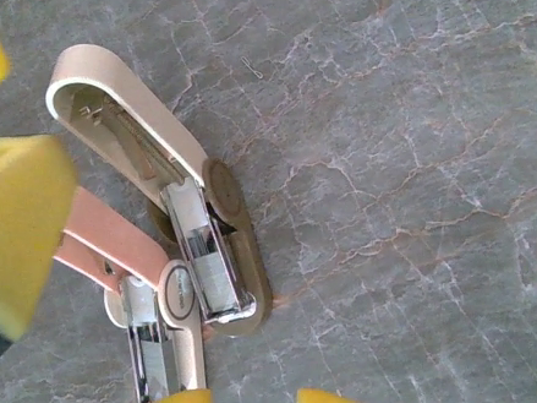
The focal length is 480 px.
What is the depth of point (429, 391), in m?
0.162
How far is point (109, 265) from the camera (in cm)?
17.8
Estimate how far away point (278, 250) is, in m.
0.182
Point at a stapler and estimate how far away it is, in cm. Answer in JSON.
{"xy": [96, 96], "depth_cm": 13.5}
